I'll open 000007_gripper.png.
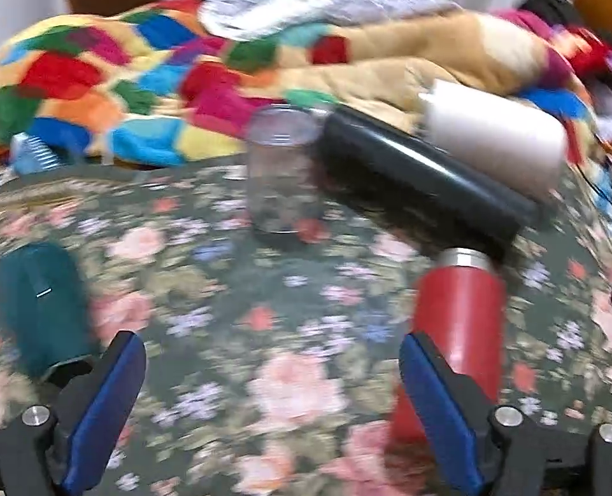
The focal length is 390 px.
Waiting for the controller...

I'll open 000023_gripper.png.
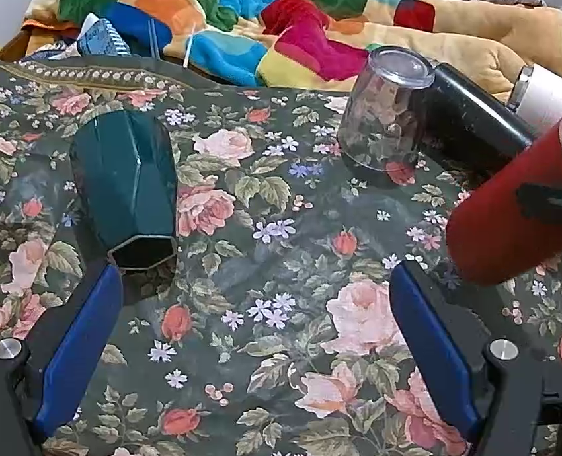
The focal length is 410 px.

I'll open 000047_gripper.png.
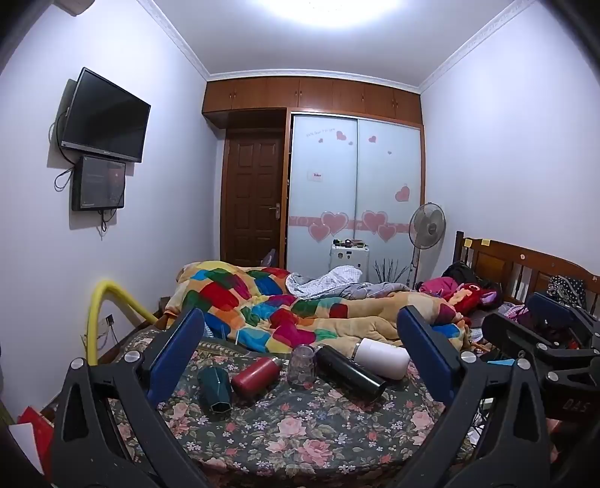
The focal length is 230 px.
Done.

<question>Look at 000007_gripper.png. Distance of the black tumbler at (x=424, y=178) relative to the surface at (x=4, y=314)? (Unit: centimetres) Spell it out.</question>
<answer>thirty-two centimetres</answer>
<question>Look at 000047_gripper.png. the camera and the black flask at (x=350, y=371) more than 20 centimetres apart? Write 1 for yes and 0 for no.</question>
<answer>1</answer>
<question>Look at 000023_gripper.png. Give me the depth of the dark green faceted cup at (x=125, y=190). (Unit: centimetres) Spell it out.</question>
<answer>twenty-two centimetres</answer>
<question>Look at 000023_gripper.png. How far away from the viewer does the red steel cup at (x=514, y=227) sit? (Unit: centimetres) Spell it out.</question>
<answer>eighteen centimetres</answer>
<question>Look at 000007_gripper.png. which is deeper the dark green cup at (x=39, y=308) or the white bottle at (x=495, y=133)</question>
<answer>the white bottle</answer>
